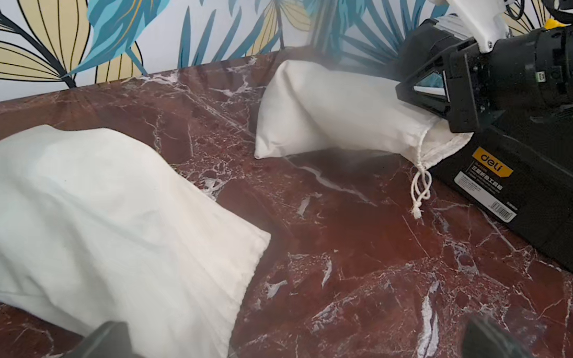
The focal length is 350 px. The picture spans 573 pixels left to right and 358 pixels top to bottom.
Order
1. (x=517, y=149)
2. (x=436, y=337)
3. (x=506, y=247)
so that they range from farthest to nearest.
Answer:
(x=506, y=247)
(x=517, y=149)
(x=436, y=337)

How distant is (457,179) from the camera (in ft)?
1.679

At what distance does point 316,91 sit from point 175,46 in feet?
0.983

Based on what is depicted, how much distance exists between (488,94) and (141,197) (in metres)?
0.304

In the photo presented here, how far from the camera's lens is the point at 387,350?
0.342m

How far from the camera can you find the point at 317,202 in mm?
452

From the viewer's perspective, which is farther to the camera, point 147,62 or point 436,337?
point 147,62

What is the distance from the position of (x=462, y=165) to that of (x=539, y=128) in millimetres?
107

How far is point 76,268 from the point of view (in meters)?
0.240

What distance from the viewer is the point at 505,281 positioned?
0.428m

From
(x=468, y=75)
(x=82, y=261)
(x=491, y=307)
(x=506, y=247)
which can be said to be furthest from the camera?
(x=506, y=247)

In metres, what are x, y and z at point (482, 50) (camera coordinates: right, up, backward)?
(0.171, 0.105, -0.291)

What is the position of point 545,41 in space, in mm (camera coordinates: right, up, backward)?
(199, 99, -253)

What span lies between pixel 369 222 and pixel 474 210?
17.8 centimetres

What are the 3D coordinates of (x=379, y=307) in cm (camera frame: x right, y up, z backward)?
(9.5, -11.9, -37.0)

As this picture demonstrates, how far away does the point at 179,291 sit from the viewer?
0.256 m

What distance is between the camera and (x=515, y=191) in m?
0.460

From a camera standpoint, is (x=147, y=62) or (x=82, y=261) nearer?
(x=82, y=261)

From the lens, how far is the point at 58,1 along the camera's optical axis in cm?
44.4

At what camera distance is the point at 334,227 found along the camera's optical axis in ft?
1.414

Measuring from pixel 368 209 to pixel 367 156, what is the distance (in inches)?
4.39

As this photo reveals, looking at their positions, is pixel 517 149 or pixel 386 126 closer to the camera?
pixel 386 126

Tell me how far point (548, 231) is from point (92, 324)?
506mm
